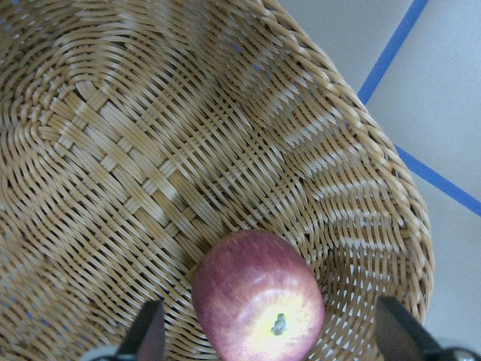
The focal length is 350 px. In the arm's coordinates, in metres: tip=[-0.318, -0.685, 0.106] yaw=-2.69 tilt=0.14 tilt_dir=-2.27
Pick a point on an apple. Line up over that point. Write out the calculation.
Apple: pixel (258, 302)
Going straight down, the gripper lands at: (256, 284)
Offset right in the image ≈ 0.000 m
Offset up in the image ≈ -0.010 m
Image right, in the arm's axes = (cos(yaw), sin(yaw)) = (cos(-2.69), sin(-2.69)) = (-0.900, -0.436)
Image up, in the arm's axes = (-sin(yaw), cos(yaw)) = (0.436, -0.900)
Move = offset right · image right + offset up · image up = 0.000 · (-0.900, -0.436) + (-0.010) · (0.436, -0.900) = (-0.004, 0.009) m
New position = tip + move = (-0.318, -0.685) + (-0.004, 0.009) = (-0.322, -0.676) m
Length of the move = √((-0.004)² + 0.009²) = 0.010 m
Already lined up (within 0.02 m)? 0.010 < 0.02, so yes
